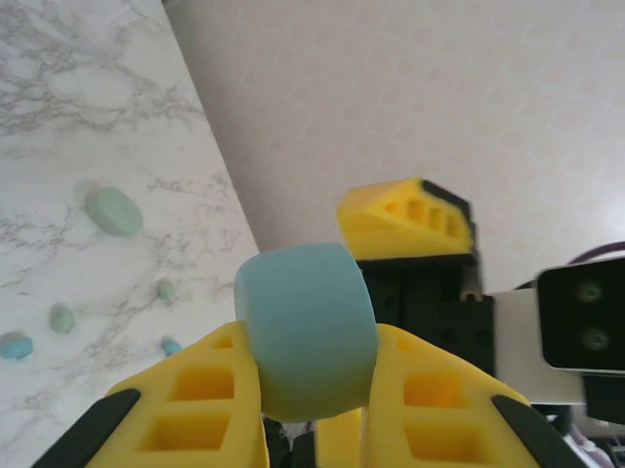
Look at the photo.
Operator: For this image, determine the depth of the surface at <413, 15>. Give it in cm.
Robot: About 59.1 centimetres.
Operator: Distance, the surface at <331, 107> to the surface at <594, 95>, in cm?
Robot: They're about 39.2 centimetres apart.
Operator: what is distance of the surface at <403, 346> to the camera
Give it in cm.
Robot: It's roughly 8.0 centimetres from the lens.
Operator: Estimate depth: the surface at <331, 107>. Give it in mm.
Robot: It's about 665 millimetres away.
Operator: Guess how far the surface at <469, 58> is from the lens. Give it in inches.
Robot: 22.8 inches from the camera.
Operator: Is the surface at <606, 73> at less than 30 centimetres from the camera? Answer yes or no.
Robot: no
